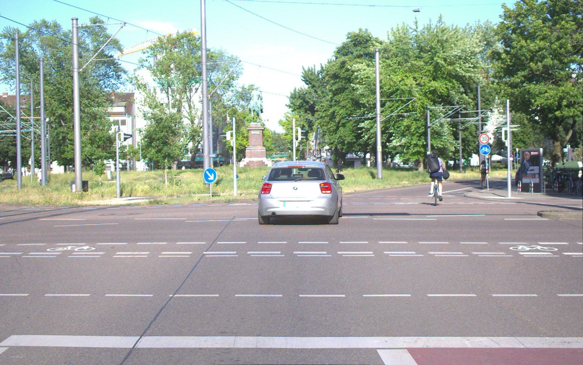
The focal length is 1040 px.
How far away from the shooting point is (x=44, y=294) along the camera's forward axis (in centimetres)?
1172

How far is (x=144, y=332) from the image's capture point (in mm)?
8990

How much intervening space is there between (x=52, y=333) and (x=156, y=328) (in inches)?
36.7

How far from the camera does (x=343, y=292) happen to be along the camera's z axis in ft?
38.9

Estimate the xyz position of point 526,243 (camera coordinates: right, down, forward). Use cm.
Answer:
(404, 109, 1775)

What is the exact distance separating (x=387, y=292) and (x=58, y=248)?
717cm

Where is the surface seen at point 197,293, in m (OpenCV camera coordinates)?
(-1.03, 1.28, 11.70)

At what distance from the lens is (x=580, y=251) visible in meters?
16.5

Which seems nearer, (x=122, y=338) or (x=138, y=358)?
(x=138, y=358)

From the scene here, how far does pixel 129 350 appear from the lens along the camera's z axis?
8.25 meters

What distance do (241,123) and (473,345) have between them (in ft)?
127

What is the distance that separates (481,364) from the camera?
782 centimetres

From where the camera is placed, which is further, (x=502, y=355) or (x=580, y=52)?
(x=580, y=52)

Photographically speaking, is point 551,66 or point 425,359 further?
point 551,66

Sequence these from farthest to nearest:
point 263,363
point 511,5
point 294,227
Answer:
point 511,5 > point 294,227 > point 263,363

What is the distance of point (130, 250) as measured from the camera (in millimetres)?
16551

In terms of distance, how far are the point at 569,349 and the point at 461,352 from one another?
89 cm

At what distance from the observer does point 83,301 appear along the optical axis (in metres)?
10.9

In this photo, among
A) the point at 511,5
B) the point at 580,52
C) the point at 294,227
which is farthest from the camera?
the point at 511,5

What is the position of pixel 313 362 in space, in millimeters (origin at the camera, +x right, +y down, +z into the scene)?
(184, 1376, 7865)

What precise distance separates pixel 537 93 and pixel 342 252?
40.9m

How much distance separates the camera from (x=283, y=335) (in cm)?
903

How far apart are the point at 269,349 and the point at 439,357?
4.47 feet
